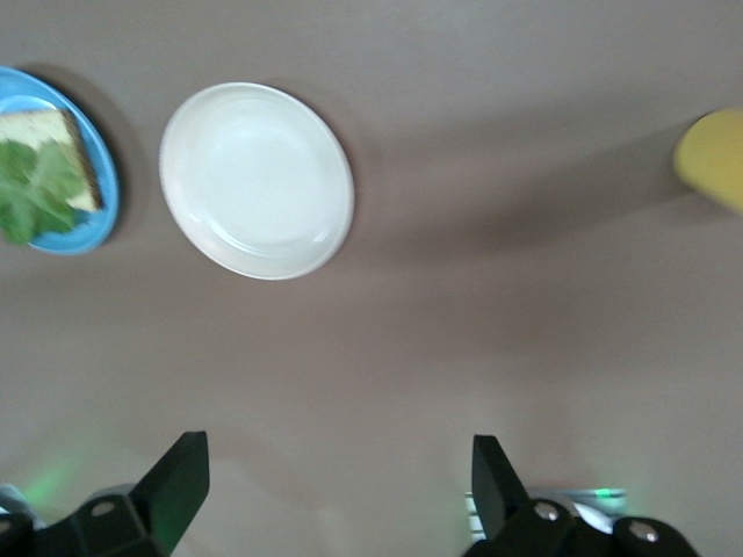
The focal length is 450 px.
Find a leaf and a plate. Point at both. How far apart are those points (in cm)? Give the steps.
Leaf: at (40, 179), depth ≈ 47.3 cm
Plate: at (257, 179), depth ≈ 46.2 cm
Gap in the image plane ≈ 23.5 cm
Depth gap = 47.3 − 46.2 = 1.1 cm
Total distance = √(gap in the image plane² + depth gap²) = √(23.5² + 1.1²) = 23.5 cm
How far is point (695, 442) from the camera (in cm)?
52.4
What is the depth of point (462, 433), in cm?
58.0
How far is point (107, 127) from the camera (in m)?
0.472
